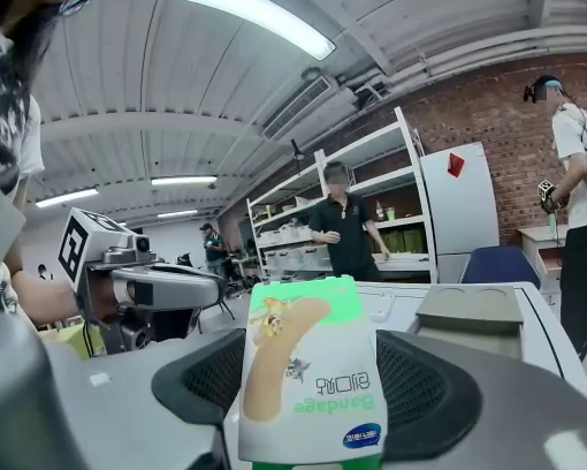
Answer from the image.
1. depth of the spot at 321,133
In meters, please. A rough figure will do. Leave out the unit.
2.5
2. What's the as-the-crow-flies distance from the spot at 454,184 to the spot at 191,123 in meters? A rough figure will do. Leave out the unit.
2.9
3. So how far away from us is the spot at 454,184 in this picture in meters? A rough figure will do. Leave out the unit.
1.0
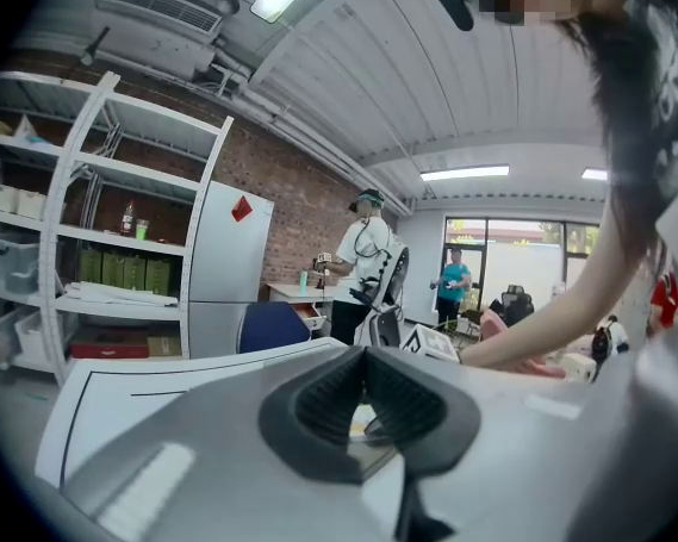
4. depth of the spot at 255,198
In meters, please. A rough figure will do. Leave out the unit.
1.3
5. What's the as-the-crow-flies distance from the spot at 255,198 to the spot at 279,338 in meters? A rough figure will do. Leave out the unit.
1.0
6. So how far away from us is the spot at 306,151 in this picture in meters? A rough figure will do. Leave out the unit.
2.2
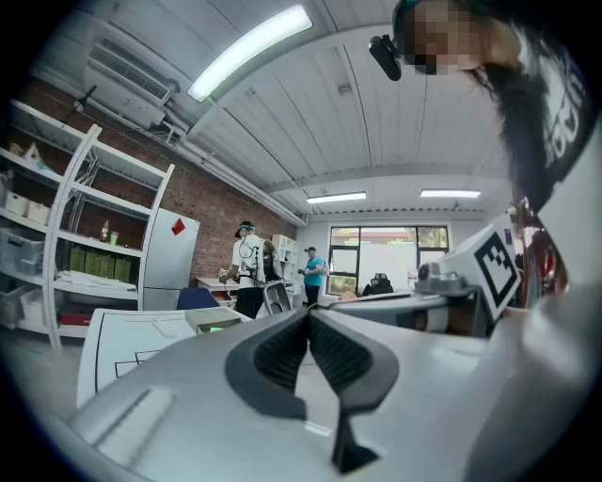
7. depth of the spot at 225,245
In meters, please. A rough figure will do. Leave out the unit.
2.5
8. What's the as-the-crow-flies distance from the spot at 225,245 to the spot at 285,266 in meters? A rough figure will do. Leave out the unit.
2.0
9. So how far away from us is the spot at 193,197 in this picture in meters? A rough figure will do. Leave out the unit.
1.9
